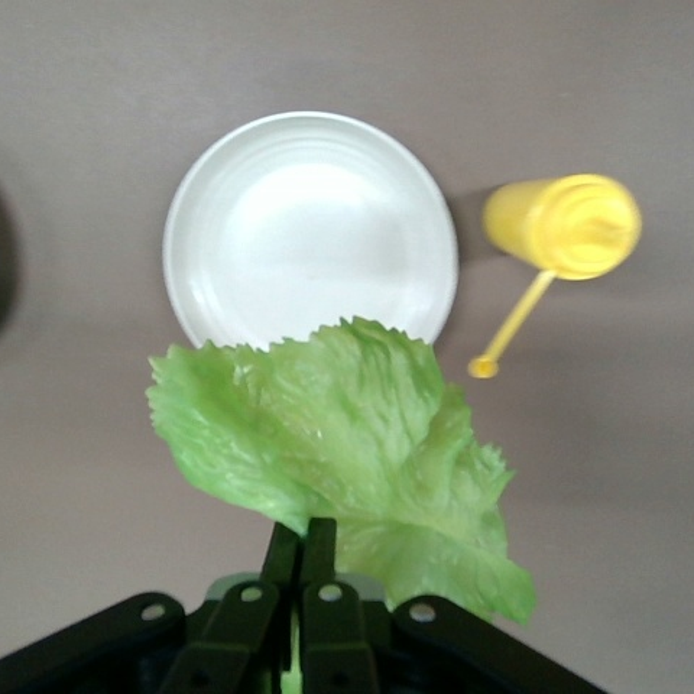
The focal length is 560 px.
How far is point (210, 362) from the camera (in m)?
0.166
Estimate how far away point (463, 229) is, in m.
0.390
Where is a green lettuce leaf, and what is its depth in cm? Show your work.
Location: (343, 425)
Edge pixels: (322, 517), (425, 342)
Apparent size = sqrt((425 - 322)^2 + (517 - 342)^2) = 203 px
Real size ≈ 6.1 cm
Depth = focal length * real size / apparent size = 560 * 6.1 / 203 = 16.8 cm
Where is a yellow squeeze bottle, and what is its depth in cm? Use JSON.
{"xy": [570, 224], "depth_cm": 23.7}
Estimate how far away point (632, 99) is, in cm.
36.0
